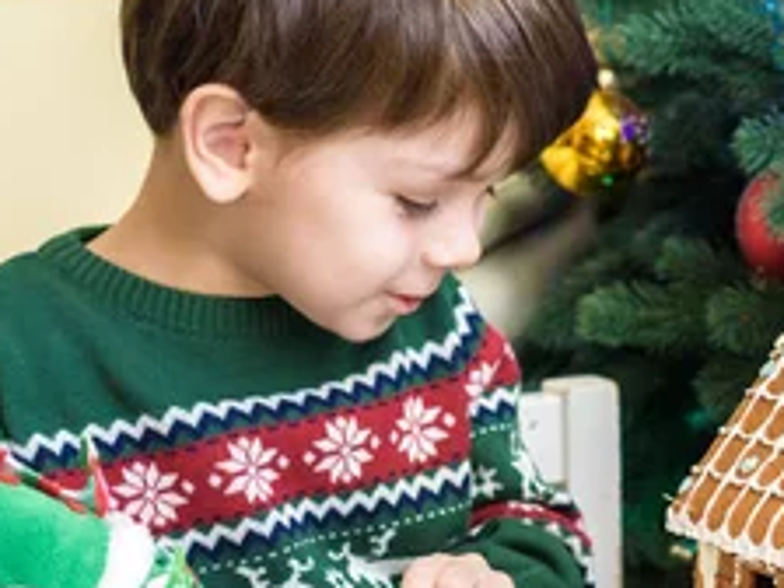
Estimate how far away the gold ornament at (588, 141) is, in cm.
211.1
